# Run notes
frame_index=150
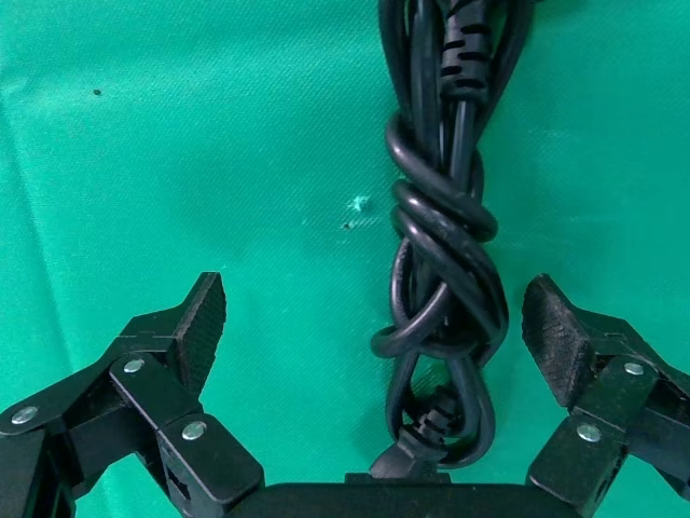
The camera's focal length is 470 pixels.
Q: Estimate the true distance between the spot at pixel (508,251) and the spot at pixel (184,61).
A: The vector from the spot at pixel (508,251) to the spot at pixel (184,61) has a length of 5.3 inches.
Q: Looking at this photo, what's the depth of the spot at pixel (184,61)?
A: The spot at pixel (184,61) lies at roughly 6.7 inches from the camera.
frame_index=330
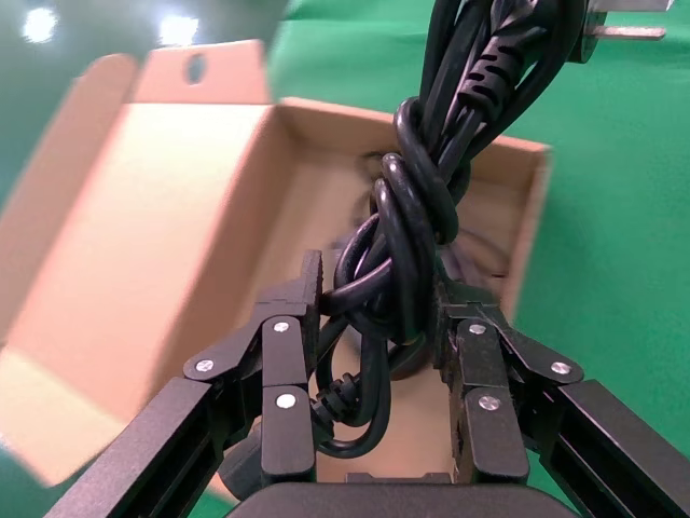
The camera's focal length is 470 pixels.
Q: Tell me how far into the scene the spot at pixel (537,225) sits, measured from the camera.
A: The range from the camera to the spot at pixel (537,225) is 11.8 inches.
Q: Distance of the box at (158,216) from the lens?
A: Measured from the camera, the box at (158,216) is 13.3 inches away.
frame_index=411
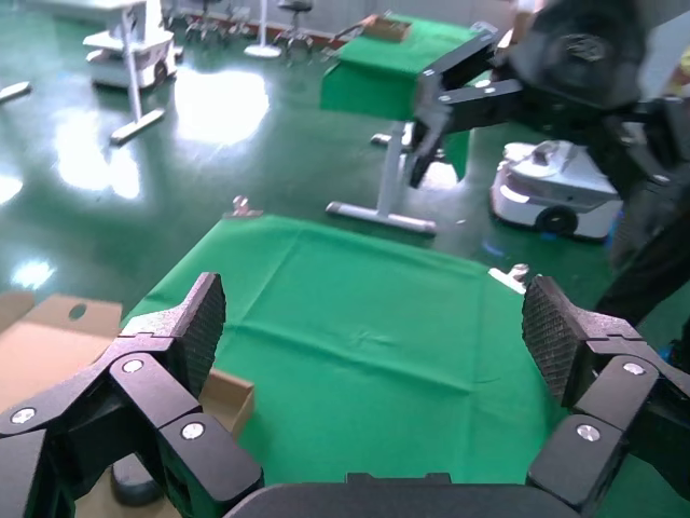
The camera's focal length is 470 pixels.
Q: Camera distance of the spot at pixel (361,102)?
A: From where the picture was taken, the spot at pixel (361,102) is about 70.1 inches away.
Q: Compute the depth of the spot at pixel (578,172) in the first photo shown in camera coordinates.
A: The camera sees the spot at pixel (578,172) in the first photo shown at a depth of 6.1 inches.
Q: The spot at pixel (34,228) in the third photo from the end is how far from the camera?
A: The distance from the camera to the spot at pixel (34,228) in the third photo from the end is 7.9 inches.
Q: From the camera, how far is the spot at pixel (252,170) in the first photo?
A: The spot at pixel (252,170) in the first photo is at a depth of 6.9 inches.
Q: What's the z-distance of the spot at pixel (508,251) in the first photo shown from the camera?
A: By my estimate, the spot at pixel (508,251) in the first photo shown is 6.6 inches from the camera.
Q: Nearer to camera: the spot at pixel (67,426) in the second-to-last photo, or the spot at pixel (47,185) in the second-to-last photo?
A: Between the spot at pixel (67,426) in the second-to-last photo and the spot at pixel (47,185) in the second-to-last photo, the one closer to the camera is the spot at pixel (67,426) in the second-to-last photo.
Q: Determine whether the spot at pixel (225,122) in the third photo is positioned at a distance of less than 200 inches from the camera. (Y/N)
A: Y
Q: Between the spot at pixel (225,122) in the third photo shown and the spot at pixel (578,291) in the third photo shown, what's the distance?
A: The distance separating the spot at pixel (225,122) in the third photo shown and the spot at pixel (578,291) in the third photo shown is roughly 89.5 inches.
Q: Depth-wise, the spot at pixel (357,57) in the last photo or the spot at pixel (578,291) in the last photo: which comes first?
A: Of the two, the spot at pixel (357,57) in the last photo and the spot at pixel (578,291) in the last photo, the one nearest the camera is the spot at pixel (357,57) in the last photo.
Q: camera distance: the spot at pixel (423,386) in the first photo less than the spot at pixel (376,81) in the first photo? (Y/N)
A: N
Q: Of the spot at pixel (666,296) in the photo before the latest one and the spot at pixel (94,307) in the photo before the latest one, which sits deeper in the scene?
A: Between the spot at pixel (666,296) in the photo before the latest one and the spot at pixel (94,307) in the photo before the latest one, the greater distance from the camera belongs to the spot at pixel (94,307) in the photo before the latest one.
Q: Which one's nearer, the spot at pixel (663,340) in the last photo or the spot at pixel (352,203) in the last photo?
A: Between the spot at pixel (663,340) in the last photo and the spot at pixel (352,203) in the last photo, the lens is nearest to the spot at pixel (663,340) in the last photo.
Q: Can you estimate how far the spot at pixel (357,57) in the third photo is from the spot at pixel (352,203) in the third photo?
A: Taking depth into account, the spot at pixel (352,203) in the third photo and the spot at pixel (357,57) in the third photo are 31.8 inches apart.
